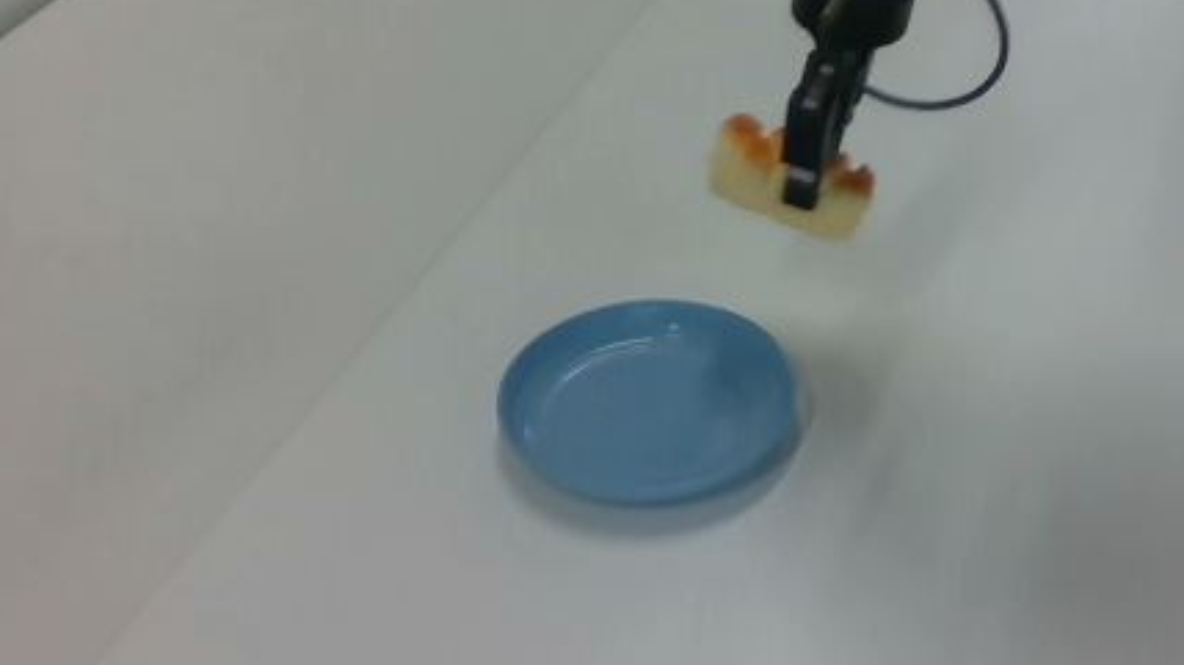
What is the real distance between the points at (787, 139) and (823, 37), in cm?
6.7
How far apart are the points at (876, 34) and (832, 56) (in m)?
0.030
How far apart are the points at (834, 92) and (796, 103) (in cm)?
3.5
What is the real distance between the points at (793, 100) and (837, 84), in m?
0.032
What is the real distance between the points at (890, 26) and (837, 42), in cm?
3.3
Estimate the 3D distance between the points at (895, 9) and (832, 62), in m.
0.049
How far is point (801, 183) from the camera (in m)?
1.077
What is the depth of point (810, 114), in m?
1.011
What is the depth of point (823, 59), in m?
1.020
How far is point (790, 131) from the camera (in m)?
1.028
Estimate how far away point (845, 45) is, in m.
1.011
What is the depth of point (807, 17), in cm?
101.4
